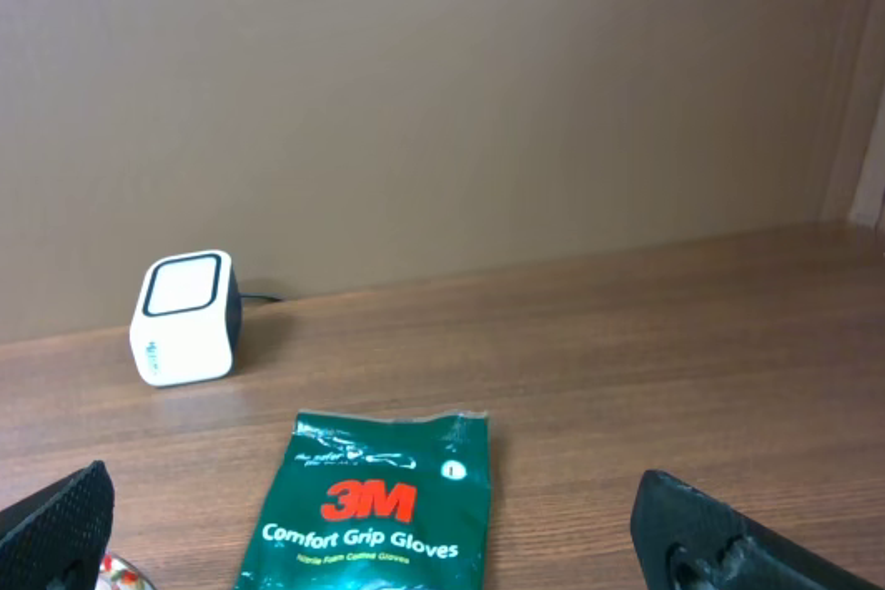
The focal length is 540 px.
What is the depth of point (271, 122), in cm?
55.8
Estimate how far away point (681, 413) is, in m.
0.37
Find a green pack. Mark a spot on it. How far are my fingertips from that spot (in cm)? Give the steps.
Where the fingertips would meet: at (371, 495), depth ~ 9.5 cm
Green pack: at (371, 529), depth ~ 29.6 cm
Ahead = object depth - fingertip depth = 29.6 - 9.5 = 20.1 cm
Right of the fingertips ~ 0.0 cm
Down from the fingertips ~ 9.3 cm
Straight-line distance = sqrt(ahead**2 + right**2 + down**2) = sqrt(20.1**2 + 0.0**2 + 9.3**2) = 22.1 cm
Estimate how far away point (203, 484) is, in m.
0.38
